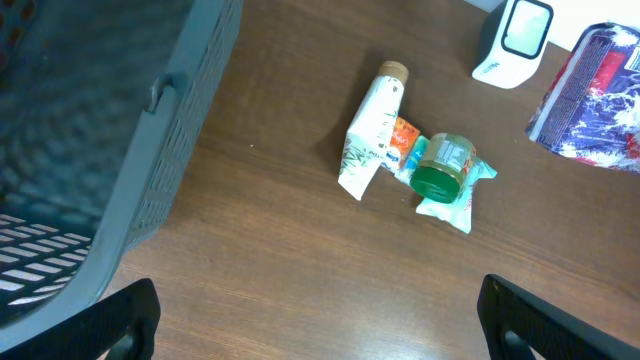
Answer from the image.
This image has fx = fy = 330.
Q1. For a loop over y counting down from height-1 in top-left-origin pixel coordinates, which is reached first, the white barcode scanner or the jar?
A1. the jar

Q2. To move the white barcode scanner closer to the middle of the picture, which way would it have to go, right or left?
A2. left

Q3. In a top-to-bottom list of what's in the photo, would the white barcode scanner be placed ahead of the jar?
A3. yes

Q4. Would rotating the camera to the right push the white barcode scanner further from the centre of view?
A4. no

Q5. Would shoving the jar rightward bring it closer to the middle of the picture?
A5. no

